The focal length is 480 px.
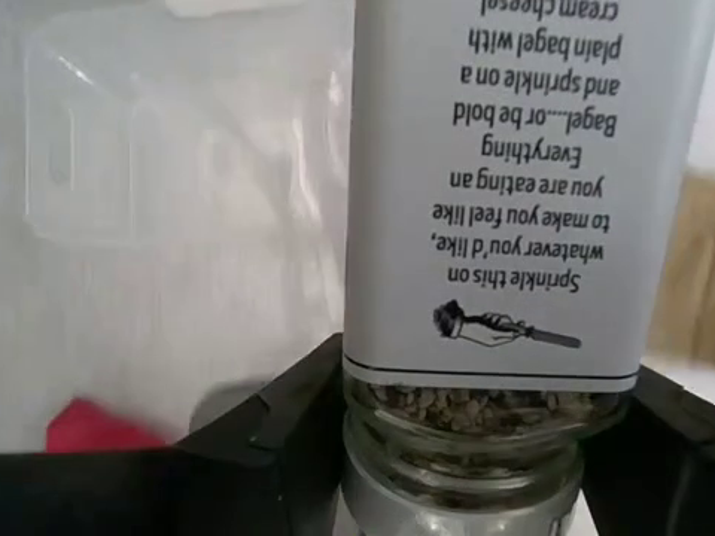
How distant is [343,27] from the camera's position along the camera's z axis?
0.364 metres

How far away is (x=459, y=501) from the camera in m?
0.068

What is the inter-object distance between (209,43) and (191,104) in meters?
0.050

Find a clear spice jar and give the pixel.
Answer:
(523, 195)

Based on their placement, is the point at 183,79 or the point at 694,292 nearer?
the point at 694,292

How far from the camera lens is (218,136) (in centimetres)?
36.7

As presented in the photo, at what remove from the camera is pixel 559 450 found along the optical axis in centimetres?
6.9

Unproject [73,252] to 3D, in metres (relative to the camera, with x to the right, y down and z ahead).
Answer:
(-0.204, -0.011, 0.373)

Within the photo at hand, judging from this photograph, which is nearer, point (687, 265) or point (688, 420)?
point (688, 420)

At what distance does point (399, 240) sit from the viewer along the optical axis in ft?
0.197

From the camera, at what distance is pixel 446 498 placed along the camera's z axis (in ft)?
0.225

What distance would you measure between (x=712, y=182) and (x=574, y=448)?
315 mm

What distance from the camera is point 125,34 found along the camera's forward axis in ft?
1.284

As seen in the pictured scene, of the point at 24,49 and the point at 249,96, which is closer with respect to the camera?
the point at 249,96

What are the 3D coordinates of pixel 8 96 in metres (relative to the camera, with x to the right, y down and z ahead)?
(-0.266, -0.132, 0.400)

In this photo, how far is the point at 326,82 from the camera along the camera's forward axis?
35.9cm

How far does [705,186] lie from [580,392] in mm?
315

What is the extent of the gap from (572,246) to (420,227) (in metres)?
0.019
